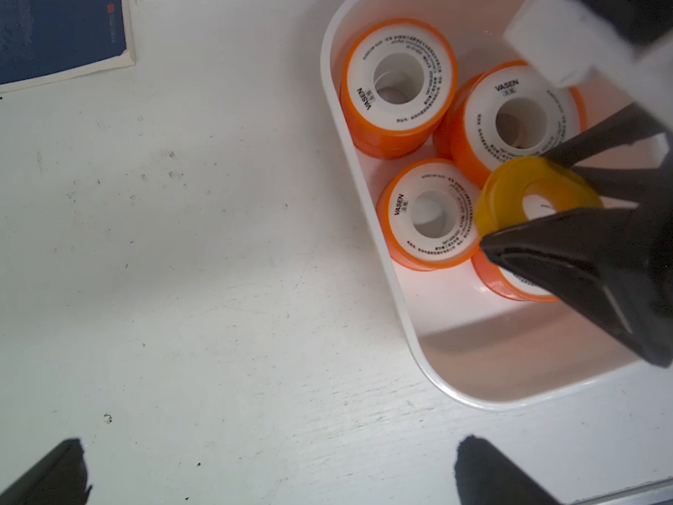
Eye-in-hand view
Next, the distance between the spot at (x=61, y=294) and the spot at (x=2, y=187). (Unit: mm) Approx. 96 mm.
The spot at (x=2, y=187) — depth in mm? Approx. 261 mm.
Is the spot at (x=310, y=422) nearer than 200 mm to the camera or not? No.
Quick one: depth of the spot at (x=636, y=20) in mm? Approx. 95 mm.
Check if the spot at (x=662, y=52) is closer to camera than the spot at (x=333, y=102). Yes.
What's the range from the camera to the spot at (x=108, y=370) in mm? Approx. 261 mm.
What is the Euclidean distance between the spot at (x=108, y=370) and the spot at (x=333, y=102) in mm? Approx. 242 mm.
